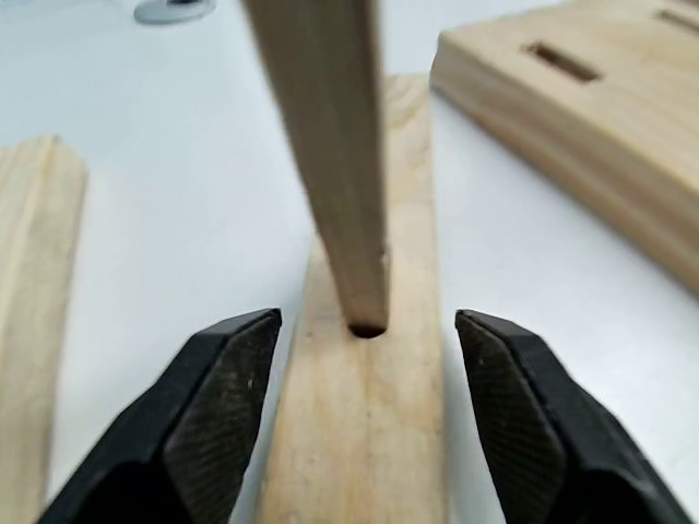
In terms of distance from the camera, by what margin does the point at [557, 175] exceed the point at [301, 30]? No need to be exact.
Answer:
116 mm
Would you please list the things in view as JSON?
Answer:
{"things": ["black gripper fingers", "upright wooden bar", "flat wooden strip with a dark hole", "wooden piece on the left", "thick wooden board with slots", "grey rounded object in the background", "whitish surface"]}
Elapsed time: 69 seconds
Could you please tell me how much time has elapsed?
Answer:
The elapsed time is 69 seconds.
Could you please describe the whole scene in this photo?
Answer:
Several pale wooden pieces rest on a smooth, whitish surface, seen close up between two black gripper fingers. One wooden bar stands up from, or is held over, a flat wooden strip near a dark hole in it. A wooden piece lies to the left, and a thicker wooden board with slots is at the upper right.
Which sits closer to the camera, the point at [352, 471] or the point at [329, 143], in this frame?
Answer:
the point at [329, 143]
